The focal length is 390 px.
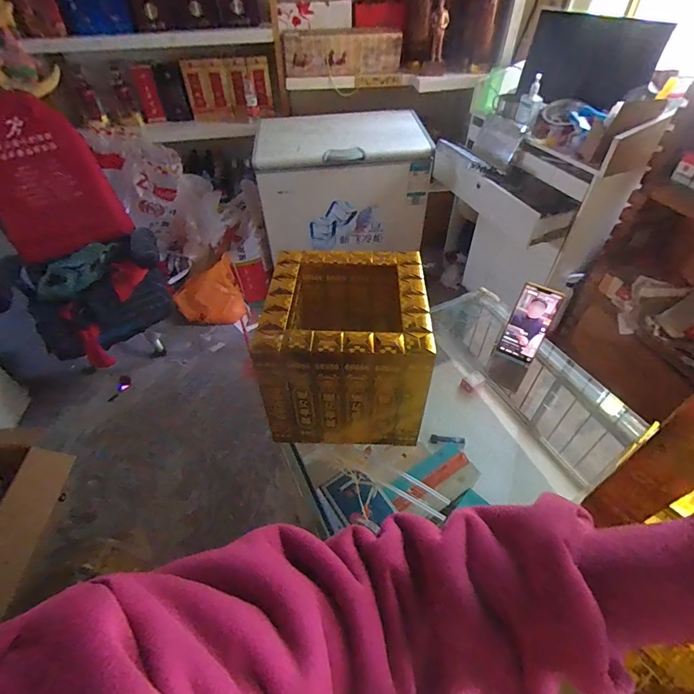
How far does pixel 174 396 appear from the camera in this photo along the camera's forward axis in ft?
5.335

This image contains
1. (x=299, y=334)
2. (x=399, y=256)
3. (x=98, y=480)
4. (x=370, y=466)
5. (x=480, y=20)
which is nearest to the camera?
(x=299, y=334)

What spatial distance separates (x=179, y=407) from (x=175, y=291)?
0.525 m

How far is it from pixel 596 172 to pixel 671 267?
48.0cm

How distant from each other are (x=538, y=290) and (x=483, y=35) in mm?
1476

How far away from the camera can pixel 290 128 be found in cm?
148.7

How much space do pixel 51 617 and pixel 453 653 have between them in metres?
0.205

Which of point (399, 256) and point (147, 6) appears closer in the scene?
point (399, 256)

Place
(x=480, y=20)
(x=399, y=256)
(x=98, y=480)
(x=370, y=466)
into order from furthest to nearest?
(x=480, y=20)
(x=98, y=480)
(x=370, y=466)
(x=399, y=256)

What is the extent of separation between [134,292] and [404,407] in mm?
1402

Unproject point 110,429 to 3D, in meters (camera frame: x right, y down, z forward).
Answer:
(-0.936, 0.328, 1.544)

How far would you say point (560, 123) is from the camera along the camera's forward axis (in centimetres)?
143.3

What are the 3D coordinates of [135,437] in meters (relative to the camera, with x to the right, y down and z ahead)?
(-0.839, 0.358, 1.547)

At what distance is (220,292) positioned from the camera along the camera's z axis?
1.842 metres

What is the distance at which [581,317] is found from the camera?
1.622 m

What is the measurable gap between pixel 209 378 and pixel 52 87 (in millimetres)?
1292

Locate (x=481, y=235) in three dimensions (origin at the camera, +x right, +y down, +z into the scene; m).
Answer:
(0.577, -0.478, 1.669)

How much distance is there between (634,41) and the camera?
4.144ft

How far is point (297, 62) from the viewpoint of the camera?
1647 mm

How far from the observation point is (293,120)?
1.467m

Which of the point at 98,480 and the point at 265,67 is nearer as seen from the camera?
the point at 98,480

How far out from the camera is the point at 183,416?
5.171 ft

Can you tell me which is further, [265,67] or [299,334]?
[265,67]
